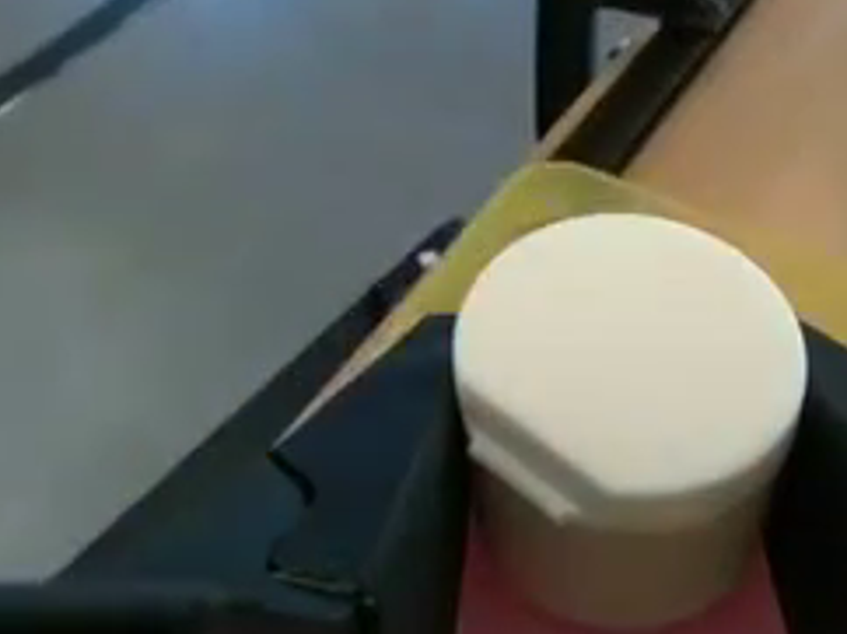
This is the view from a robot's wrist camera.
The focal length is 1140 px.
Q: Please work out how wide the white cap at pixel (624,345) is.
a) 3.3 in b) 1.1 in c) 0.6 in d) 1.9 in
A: b)
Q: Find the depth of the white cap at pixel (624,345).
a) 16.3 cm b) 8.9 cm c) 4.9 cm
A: b)
